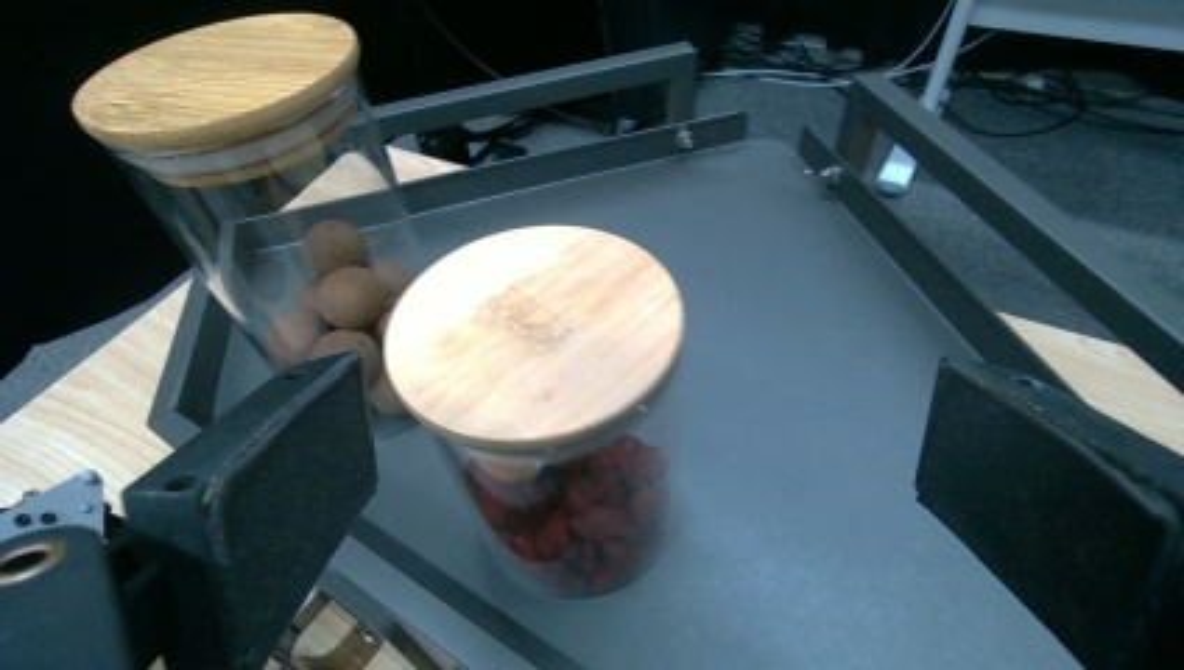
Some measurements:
> Could you tell me the width of the round lid at (x=531, y=344) (centimeters)?
Approx. 6.5 cm
> Quick one: depth of the round lid at (x=531, y=344) (centimeters)?
Approx. 13.1 cm
